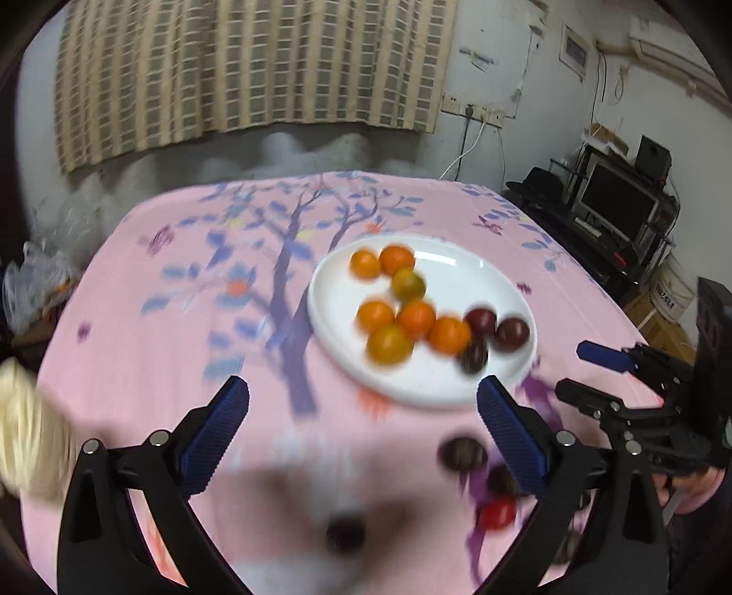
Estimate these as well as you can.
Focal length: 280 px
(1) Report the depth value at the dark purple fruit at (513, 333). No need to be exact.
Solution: 25 cm
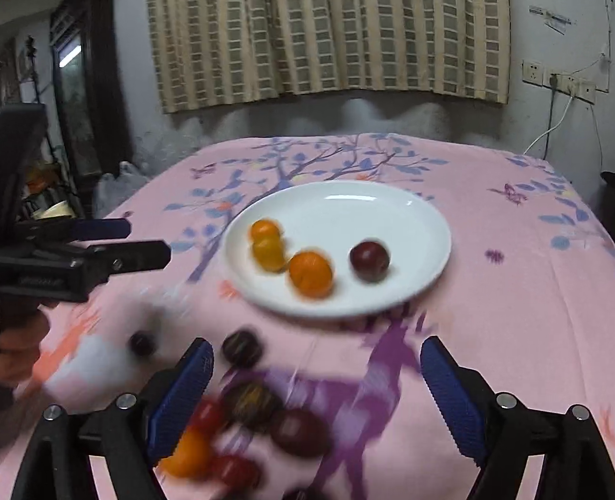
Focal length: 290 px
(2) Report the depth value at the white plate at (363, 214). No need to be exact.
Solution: 38 cm
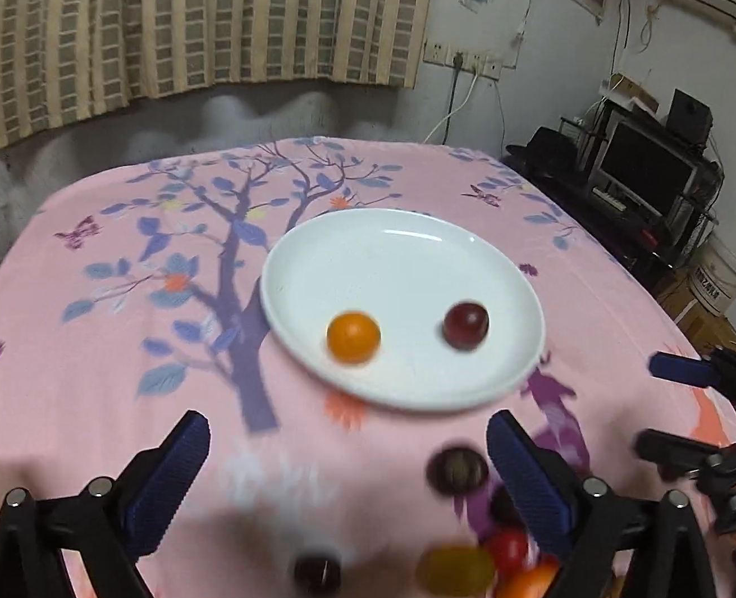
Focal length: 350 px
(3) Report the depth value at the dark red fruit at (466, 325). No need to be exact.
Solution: 27 cm
